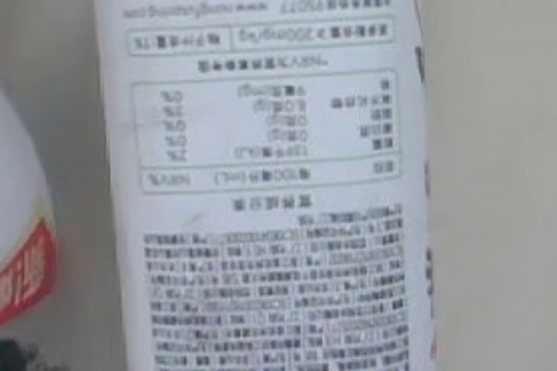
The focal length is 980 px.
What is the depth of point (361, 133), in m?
0.172
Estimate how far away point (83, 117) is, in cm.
23.5
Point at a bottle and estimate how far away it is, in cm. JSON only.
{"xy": [267, 177], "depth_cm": 17.2}
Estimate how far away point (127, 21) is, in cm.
17.0
